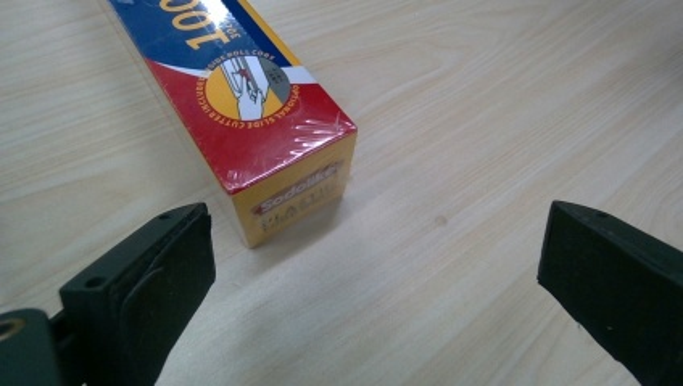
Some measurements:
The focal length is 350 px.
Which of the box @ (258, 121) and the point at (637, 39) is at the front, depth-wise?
The box @ (258, 121)
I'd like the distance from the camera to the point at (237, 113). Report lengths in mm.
120 millimeters
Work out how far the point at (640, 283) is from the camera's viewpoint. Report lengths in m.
0.065 meters
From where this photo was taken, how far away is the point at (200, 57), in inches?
5.1 inches
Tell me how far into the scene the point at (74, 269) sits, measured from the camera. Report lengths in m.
0.139 meters
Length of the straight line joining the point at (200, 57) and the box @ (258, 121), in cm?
3.7 centimeters
